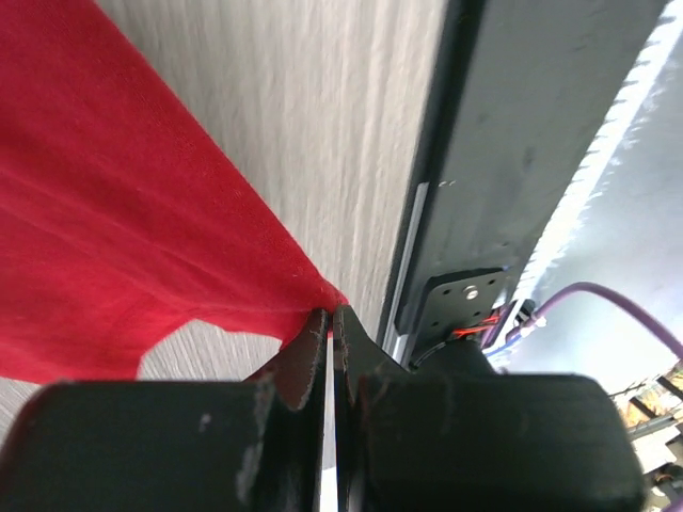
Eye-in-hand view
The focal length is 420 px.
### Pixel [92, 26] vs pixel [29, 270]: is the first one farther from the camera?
nope

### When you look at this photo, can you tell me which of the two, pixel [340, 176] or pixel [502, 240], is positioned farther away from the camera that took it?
Probably pixel [502, 240].

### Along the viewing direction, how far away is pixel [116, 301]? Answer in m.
It's about 0.210 metres away.

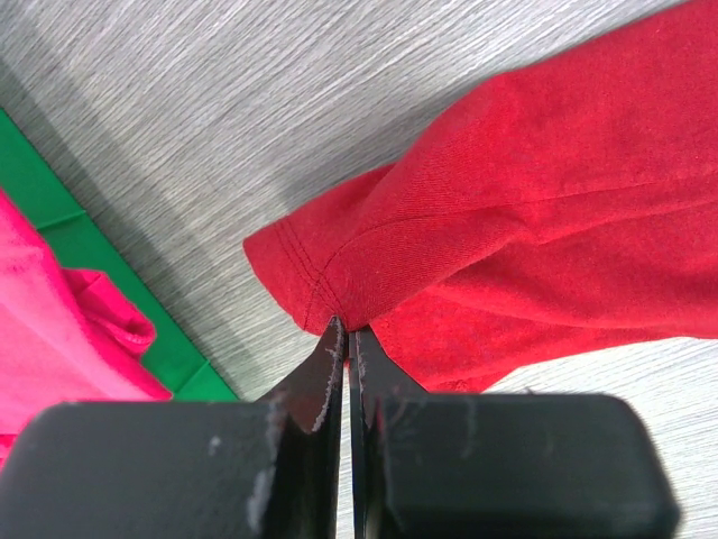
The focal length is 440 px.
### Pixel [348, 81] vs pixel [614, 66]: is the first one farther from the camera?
yep

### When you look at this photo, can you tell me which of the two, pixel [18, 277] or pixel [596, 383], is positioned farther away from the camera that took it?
Probably pixel [596, 383].

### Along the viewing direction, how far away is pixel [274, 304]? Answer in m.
It's about 0.285 metres away.

